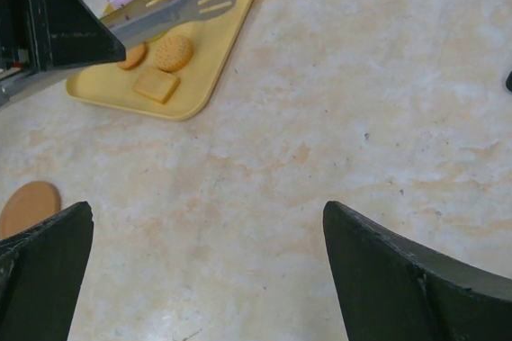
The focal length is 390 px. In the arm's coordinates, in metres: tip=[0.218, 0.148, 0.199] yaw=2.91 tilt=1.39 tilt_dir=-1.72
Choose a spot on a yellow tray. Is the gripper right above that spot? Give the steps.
Yellow tray: at (99, 85)
Spot straight below the gripper: (308, 289)
Error right in the picture ≈ -0.234 m
Error up in the picture ≈ 0.262 m
Picture right, in the arm's axes = (cos(yaw), sin(yaw)) = (cos(2.91), sin(2.91)) = (-0.973, 0.230)
Picture up, in the arm's axes = (-sin(yaw), cos(yaw)) = (-0.230, -0.973)
Move = error right * picture right + error up * picture up = -0.234 * (-0.973, 0.230) + 0.262 * (-0.230, -0.973) = (0.167, -0.309) m
Target = tip + move = (0.218, 0.148) + (0.167, -0.309) = (0.385, -0.161) m
Length of the move = sqrt(0.167^2 + (-0.309)^2) = 0.351 m
Lined up (within 0.02 m)? 0.351 >= 0.02, so no
